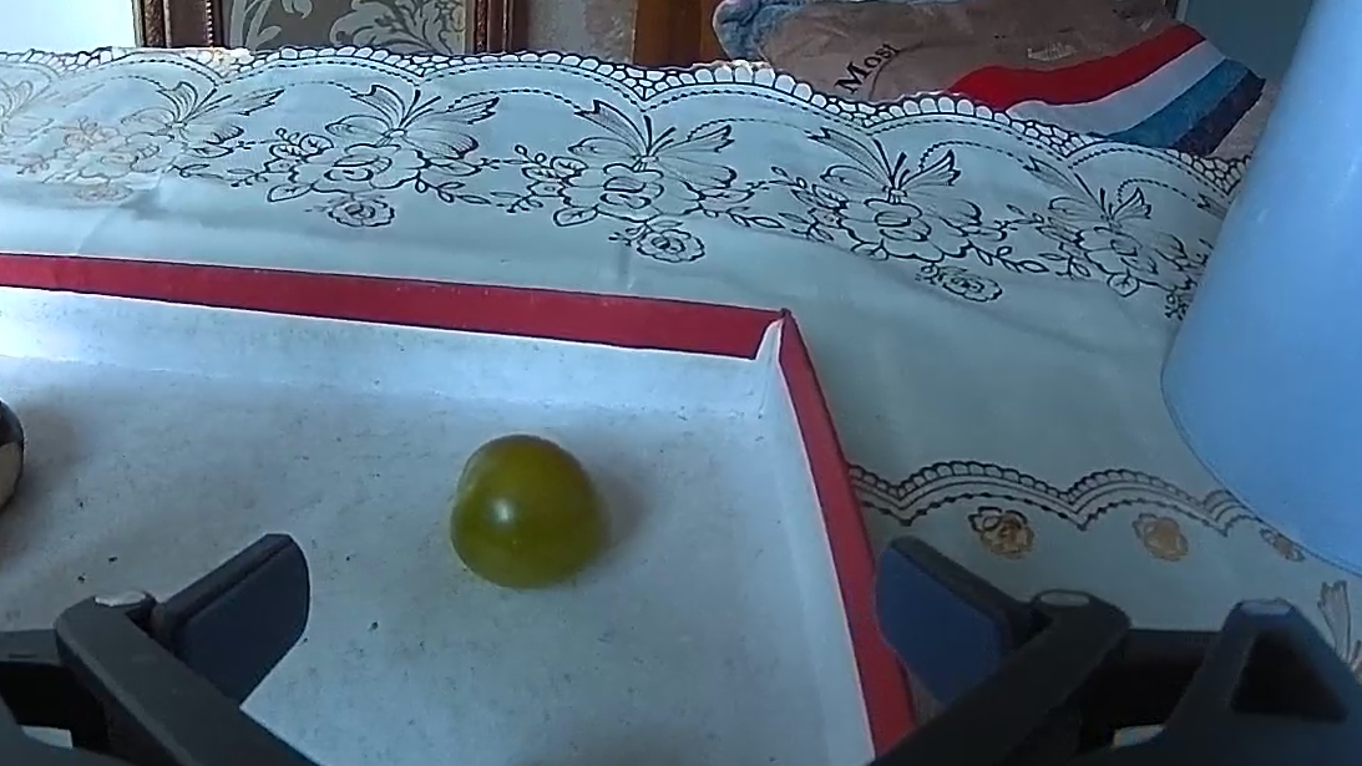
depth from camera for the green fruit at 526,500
0.190 meters

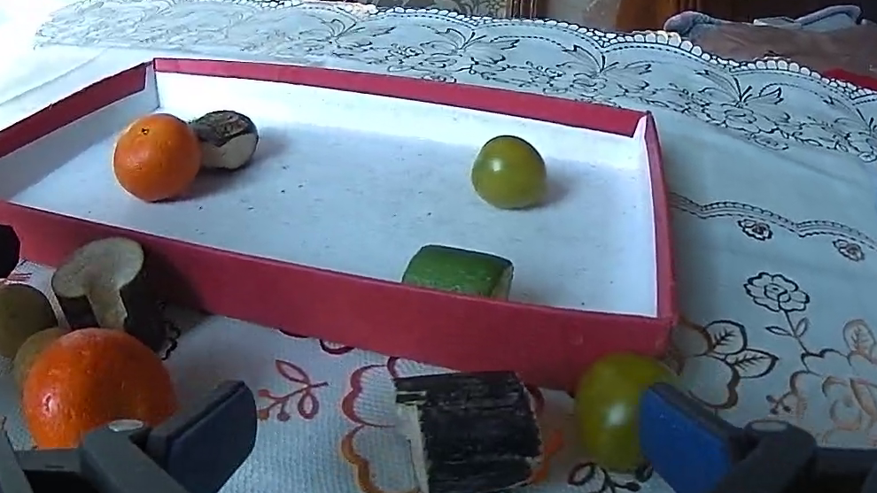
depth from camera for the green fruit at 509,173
0.291 meters

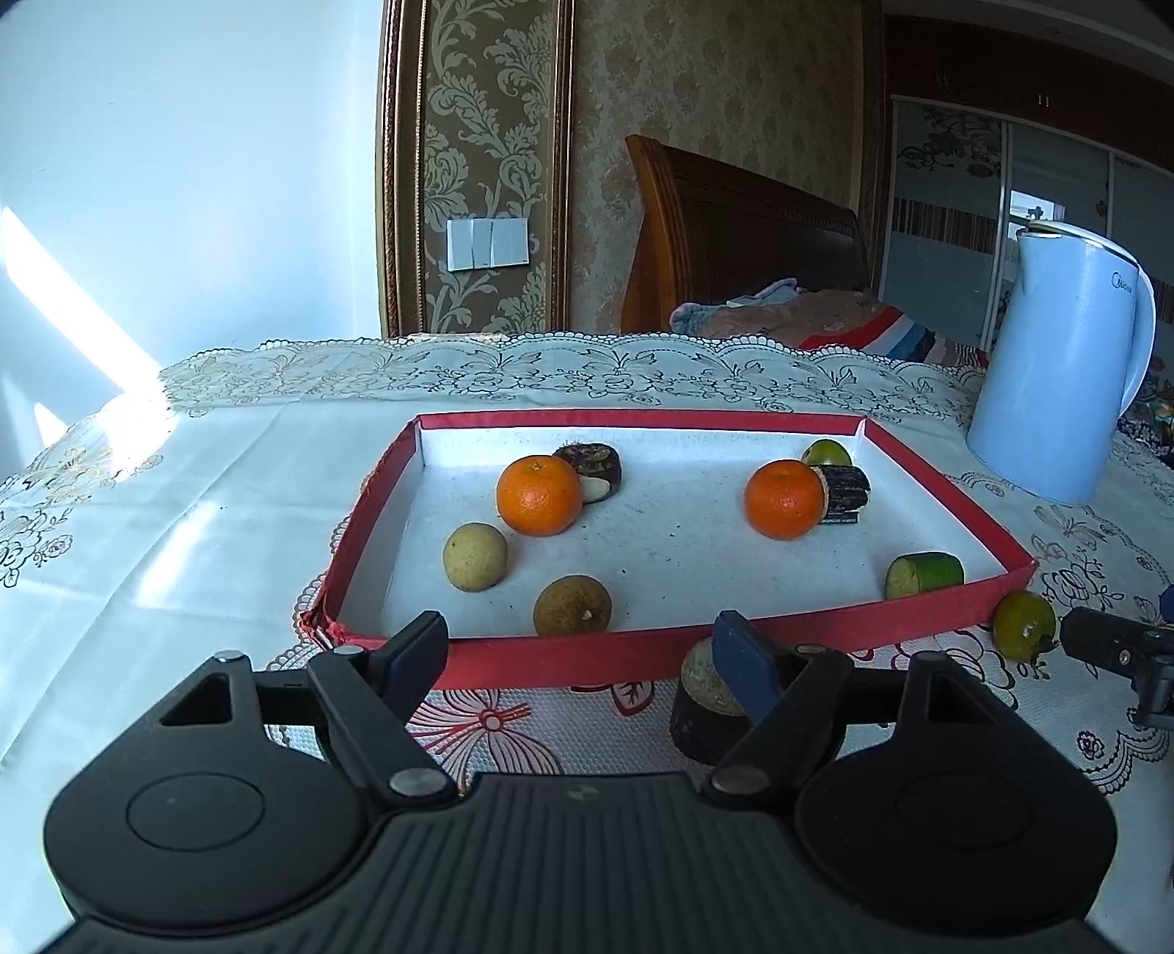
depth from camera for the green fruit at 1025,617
0.186 meters

